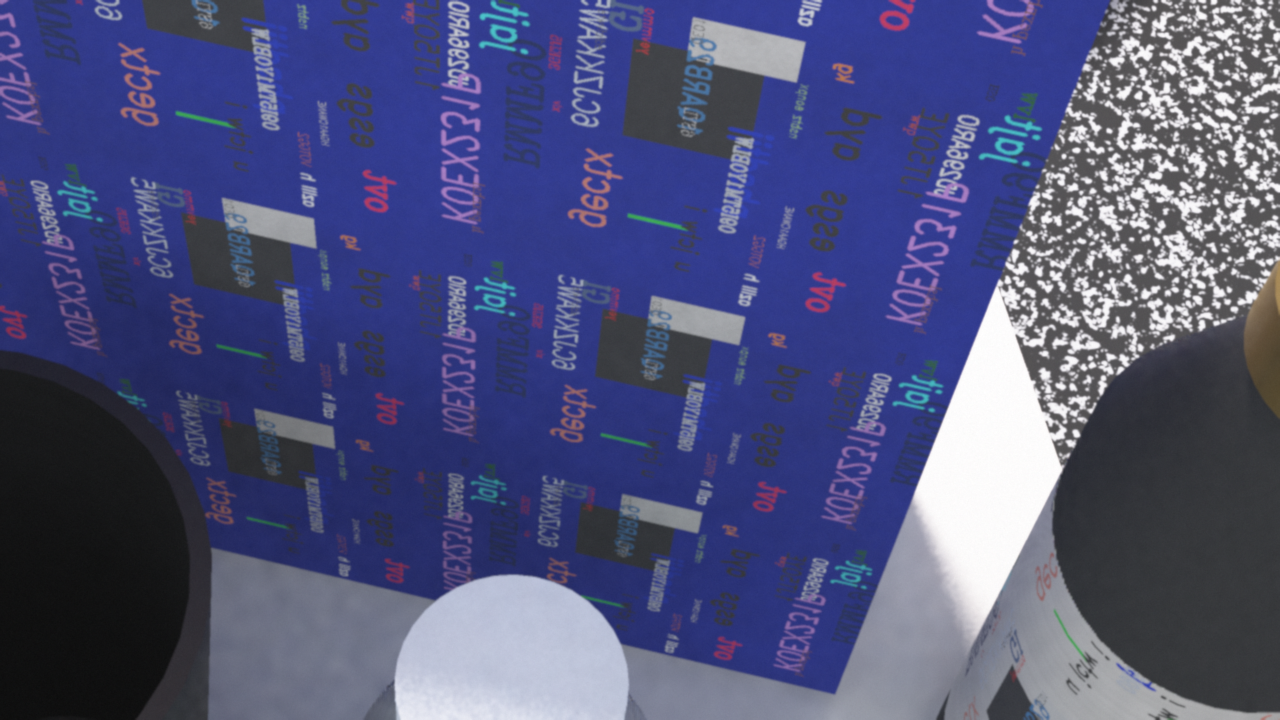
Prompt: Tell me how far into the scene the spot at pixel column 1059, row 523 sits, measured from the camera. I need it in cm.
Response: 33.8 cm

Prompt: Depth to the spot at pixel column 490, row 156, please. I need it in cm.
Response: 30.7 cm

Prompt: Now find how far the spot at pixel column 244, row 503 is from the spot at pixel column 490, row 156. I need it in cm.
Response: 13.5 cm

